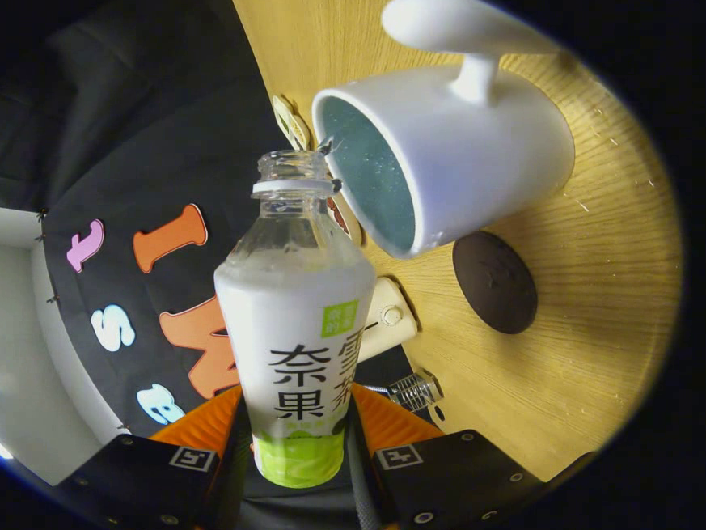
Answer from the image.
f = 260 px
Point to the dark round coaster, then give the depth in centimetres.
(495, 281), 23 cm
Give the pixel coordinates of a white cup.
(461, 154)
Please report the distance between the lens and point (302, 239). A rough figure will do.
~8 cm
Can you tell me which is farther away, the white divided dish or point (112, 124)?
not in the image
